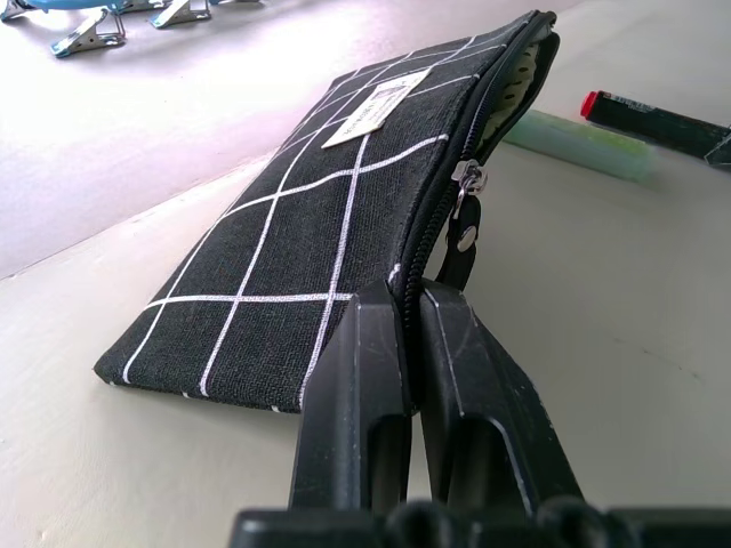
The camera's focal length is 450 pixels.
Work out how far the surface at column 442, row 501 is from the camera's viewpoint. The camera is 2.7 inches from the surface at column 442, row 501.
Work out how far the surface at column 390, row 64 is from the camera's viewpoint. The camera is 8.7 inches from the surface at column 390, row 64.
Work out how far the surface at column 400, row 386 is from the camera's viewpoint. The camera is 2.6 inches from the surface at column 400, row 386.
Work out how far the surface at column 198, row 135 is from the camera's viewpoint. The camera is 10.3 inches from the surface at column 198, row 135.
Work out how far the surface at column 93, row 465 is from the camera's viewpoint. The camera is 5.4 inches from the surface at column 93, row 465.
